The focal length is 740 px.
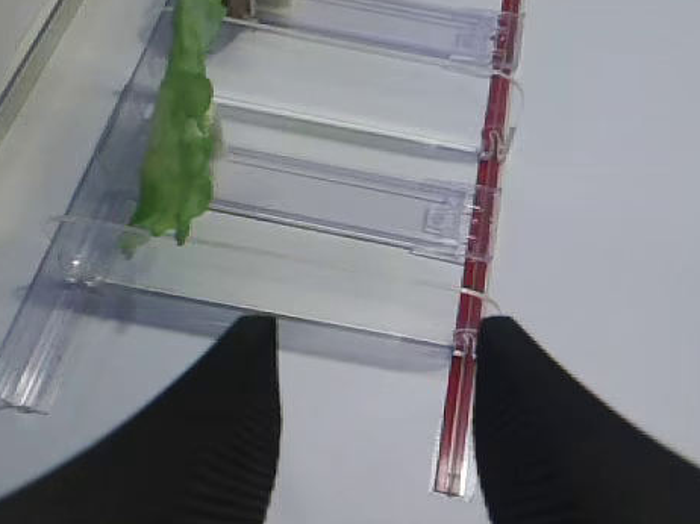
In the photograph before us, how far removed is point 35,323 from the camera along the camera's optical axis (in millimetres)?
315

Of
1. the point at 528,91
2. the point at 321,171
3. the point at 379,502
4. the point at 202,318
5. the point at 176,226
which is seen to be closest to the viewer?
the point at 176,226

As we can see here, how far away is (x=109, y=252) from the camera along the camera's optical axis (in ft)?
1.086

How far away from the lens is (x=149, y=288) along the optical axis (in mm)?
325

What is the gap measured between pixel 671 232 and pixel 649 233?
0.011 m

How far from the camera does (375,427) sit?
302 mm

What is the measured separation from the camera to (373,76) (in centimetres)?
38.4

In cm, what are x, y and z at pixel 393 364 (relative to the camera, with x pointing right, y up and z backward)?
(1.8, -4.3, -31.4)

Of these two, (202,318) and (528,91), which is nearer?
(202,318)

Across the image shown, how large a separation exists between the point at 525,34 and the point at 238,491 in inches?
14.24

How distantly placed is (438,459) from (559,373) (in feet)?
0.686

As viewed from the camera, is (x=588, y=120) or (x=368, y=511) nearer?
(x=368, y=511)

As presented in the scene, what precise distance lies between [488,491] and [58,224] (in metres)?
0.273

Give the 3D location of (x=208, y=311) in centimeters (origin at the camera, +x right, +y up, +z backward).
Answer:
(-6.0, -2.1, -32.1)

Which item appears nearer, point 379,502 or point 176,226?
point 176,226

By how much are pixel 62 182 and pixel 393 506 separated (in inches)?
8.06

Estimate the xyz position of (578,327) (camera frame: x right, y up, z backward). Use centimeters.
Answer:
(10.0, -2.9, -32.5)

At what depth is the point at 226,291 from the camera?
1.068 ft

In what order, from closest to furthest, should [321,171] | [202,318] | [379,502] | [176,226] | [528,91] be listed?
[176,226] → [379,502] → [202,318] → [321,171] → [528,91]

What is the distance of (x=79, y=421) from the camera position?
0.298 meters

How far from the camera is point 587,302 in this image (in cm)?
33.1

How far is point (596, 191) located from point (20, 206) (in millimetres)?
269

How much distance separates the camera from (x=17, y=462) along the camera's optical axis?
0.954 ft
